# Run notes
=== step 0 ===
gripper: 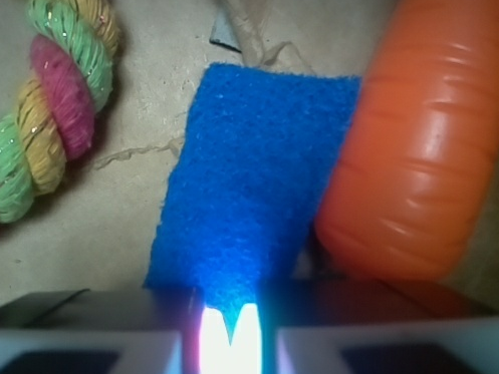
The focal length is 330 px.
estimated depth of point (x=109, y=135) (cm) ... 7.7
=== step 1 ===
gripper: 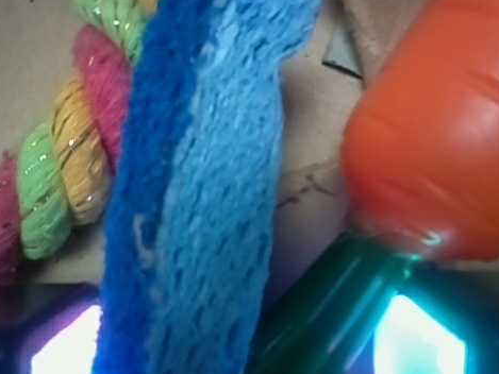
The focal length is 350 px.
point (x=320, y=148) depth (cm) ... 6.6
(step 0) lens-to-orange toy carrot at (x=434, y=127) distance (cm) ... 6.0
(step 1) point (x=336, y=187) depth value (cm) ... 6.6
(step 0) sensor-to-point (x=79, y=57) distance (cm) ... 6.4
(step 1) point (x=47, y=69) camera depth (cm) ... 7.0
